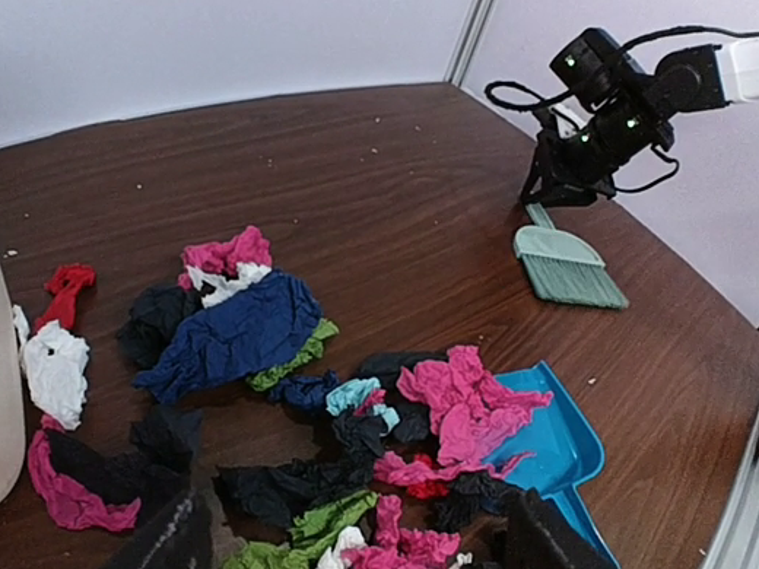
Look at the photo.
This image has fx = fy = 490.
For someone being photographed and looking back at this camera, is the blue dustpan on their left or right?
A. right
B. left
B
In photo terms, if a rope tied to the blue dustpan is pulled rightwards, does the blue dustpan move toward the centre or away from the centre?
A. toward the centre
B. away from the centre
B
